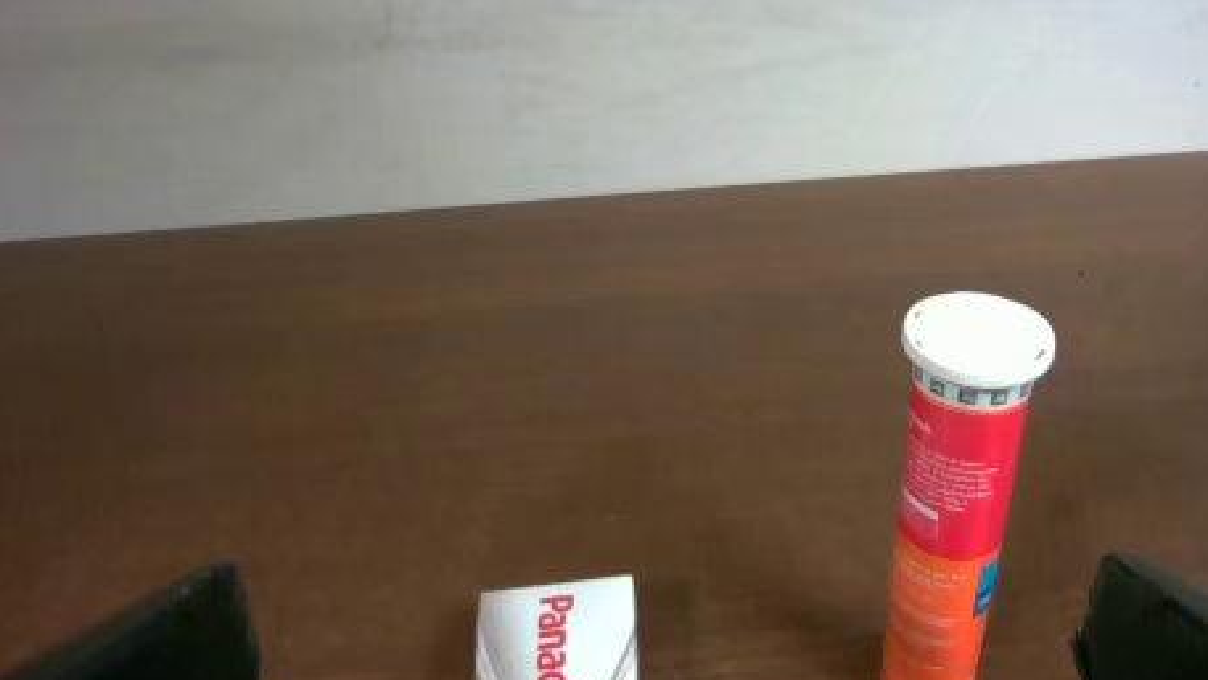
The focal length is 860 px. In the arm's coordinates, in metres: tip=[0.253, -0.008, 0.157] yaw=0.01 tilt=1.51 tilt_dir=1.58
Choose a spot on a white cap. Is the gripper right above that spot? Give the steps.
White cap: at (976, 337)
Where the gripper would land: below the image
Error right in the image ≈ 0.070 m
Error up in the image ≈ 0.104 m
Image right, in the arm's axes = (cos(yaw), sin(yaw)) = (cos(0.01), sin(0.01)) = (1.000, 0.010)
Image up, in the arm's axes = (-sin(yaw), cos(yaw)) = (-0.010, 1.000)
Move = error right × image right + error up × image up = 0.070 × (1.000, 0.010) + 0.104 × (-0.010, 1.000) = (0.069, 0.105) m
Target = tip + move = (0.253, -0.008) + (0.069, 0.105) = (0.322, 0.097) m
Length of the move = √(0.069² + 0.105²) = 0.126 m
Lined up (within 0.02 m)? 0.126 ≥ 0.02, so no
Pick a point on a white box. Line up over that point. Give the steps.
White box: at (553, 631)
Where the gripper would land: below the image
Error right in the image ≈ -0.044 m
Error up in the image ≈ 0.111 m
Image right, in the arm's axes = (cos(yaw), sin(yaw)) = (cos(0.01), sin(0.01)) = (1.000, 0.010)
Image up, in the arm's axes = (-sin(yaw), cos(yaw)) = (-0.010, 1.000)
Move = error right × image right + error up × image up = -0.044 × (1.000, 0.010) + 0.111 × (-0.010, 1.000) = (-0.045, 0.111) m
Target = tip + move = (0.253, -0.008) + (-0.045, 0.111) = (0.208, 0.103) m
Length of the move = √((-0.045)² + 0.111²) = 0.120 m
Lined up to begin with (within 0.02 m)? 0.120 ≥ 0.02, so no
